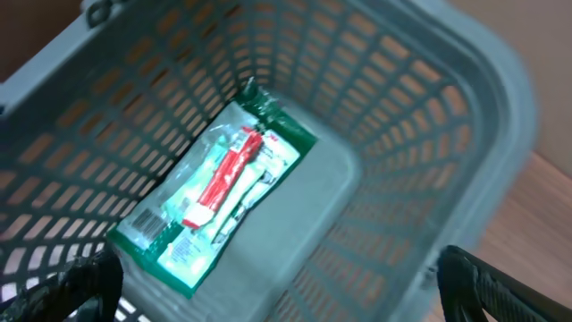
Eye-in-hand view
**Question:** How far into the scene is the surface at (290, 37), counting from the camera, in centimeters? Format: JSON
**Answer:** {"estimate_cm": 32.3}

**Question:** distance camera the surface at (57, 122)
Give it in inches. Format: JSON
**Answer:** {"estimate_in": 8.4}

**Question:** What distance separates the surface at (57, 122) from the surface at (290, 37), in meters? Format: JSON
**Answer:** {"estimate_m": 0.233}

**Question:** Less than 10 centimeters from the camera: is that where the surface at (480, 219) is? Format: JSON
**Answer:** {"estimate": false}

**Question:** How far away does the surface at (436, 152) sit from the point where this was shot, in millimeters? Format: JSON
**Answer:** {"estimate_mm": 269}

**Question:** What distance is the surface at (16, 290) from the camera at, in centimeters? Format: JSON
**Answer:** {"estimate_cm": 26.1}

